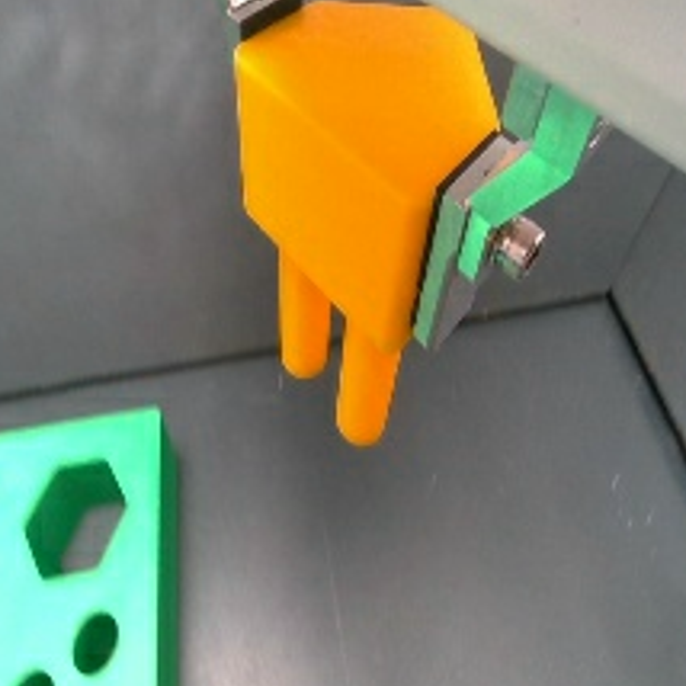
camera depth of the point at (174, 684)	0.264 m
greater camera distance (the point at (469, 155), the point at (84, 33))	the point at (84, 33)
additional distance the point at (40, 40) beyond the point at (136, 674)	0.071 m
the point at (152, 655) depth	0.235 m
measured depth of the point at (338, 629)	0.293 m
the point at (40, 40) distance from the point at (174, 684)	0.302 m
